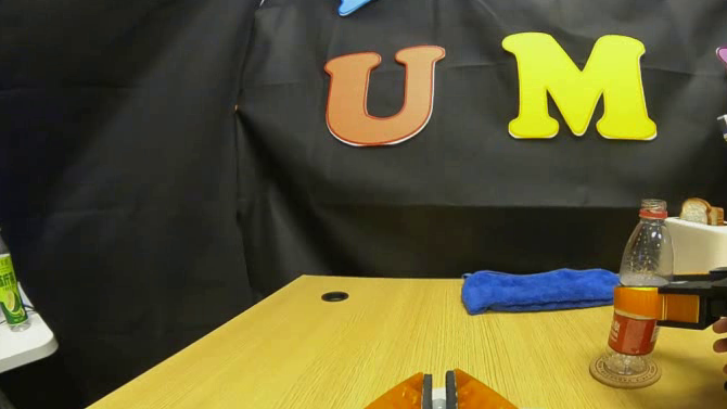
Taking 0.08 m as the threshold, is the surface at (685, 403) beyond it from the camera?
Yep

How much is the distance from the surface at (668, 206) to the surface at (195, 388)?
0.902 m

depth from camera for the surface at (693, 160)
0.491 m

Find the depth of the surface at (668, 206).
0.529 m

What's the camera's distance to the surface at (725, 288)?
0.136 m

